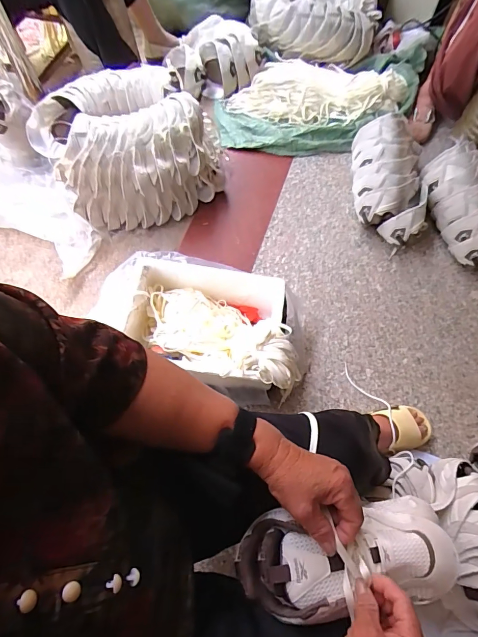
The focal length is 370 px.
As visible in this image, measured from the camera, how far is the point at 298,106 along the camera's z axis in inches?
53.42

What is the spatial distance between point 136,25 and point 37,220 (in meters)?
1.085

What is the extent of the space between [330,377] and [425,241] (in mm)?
535

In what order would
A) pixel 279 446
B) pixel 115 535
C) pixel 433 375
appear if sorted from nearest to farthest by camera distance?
pixel 115 535
pixel 279 446
pixel 433 375

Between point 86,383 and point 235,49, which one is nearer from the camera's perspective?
point 86,383

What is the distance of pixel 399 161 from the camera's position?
1081 mm

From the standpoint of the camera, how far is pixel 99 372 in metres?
0.310

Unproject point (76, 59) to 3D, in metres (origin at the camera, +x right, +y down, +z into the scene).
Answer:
(-0.609, -0.952, 1.668)

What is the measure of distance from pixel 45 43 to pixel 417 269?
180.9 cm

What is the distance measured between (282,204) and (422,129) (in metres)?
0.565

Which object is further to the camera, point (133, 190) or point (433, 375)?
point (133, 190)

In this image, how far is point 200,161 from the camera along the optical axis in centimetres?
106.3

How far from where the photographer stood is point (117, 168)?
1057 mm

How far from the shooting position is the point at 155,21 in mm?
1665

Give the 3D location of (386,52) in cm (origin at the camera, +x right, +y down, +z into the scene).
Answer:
(52.6, -89.8, 145.4)

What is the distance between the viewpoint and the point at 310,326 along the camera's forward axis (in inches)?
39.18

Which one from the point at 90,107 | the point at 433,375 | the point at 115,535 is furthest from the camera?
the point at 90,107

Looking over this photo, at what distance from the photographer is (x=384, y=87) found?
1.290m

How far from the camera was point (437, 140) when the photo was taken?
4.322 ft

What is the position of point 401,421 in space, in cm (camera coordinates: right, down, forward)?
(37.0, 24.2, 79.2)

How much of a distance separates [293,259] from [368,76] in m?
0.688

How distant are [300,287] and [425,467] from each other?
55.6 centimetres

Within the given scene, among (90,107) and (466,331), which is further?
(90,107)
